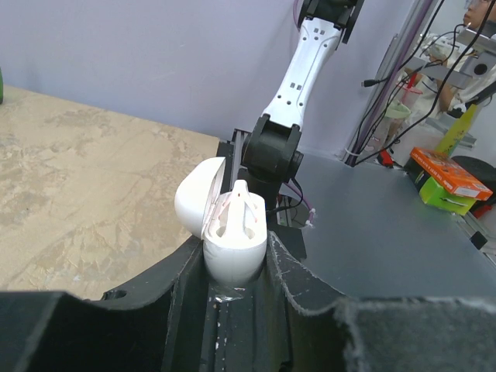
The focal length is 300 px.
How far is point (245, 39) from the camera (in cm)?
64.1
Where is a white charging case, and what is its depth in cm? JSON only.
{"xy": [228, 220], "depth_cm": 11.7}
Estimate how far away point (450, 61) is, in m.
0.672
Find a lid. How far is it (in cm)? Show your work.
Position in the image: (198, 191)
Endpoints: (179, 185), (216, 199)
Apparent span = √((216 − 179)² + (199 − 185)²) = 40 px
Physical span ≈ 1.6 cm
Distance = focal length × physical span / apparent span = 300 × 1.6 / 40 = 12.0 cm
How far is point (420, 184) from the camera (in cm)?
74.6
